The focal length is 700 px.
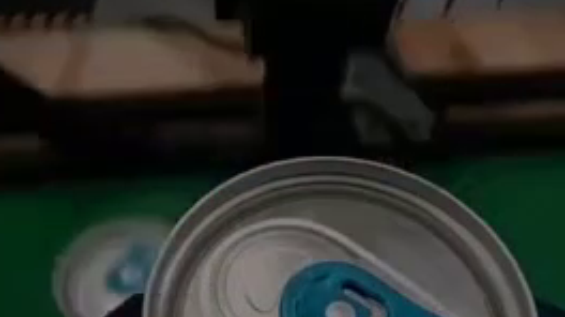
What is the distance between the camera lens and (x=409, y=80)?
559mm

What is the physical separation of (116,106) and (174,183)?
90 mm

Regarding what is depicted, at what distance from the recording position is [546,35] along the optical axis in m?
0.620

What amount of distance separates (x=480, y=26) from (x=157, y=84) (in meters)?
0.291

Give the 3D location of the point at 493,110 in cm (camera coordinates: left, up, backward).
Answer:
(-16.2, 3.6, -54.7)

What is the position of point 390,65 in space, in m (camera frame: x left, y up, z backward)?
(-0.080, 0.069, -0.529)

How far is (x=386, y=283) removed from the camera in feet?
0.321

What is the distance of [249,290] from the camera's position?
96mm

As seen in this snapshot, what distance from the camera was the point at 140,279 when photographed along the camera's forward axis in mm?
245

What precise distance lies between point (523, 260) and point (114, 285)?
0.291 metres

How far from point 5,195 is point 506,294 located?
0.441 meters

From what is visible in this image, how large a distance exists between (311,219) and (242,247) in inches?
0.45

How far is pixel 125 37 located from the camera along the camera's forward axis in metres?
0.620

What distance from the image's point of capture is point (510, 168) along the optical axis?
0.506 metres

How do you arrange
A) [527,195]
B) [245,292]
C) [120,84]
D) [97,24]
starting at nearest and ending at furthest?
[245,292], [527,195], [120,84], [97,24]

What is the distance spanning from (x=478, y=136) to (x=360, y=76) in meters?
0.099

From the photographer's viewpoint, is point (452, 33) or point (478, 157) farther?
point (452, 33)

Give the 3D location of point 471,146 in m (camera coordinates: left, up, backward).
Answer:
(-0.138, 0.008, -0.518)

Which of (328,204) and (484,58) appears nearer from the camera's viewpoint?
(328,204)

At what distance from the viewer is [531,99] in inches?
22.06

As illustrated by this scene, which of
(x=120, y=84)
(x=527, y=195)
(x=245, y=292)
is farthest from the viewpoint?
(x=120, y=84)

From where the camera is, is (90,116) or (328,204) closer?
(328,204)

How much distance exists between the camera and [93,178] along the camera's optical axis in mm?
489
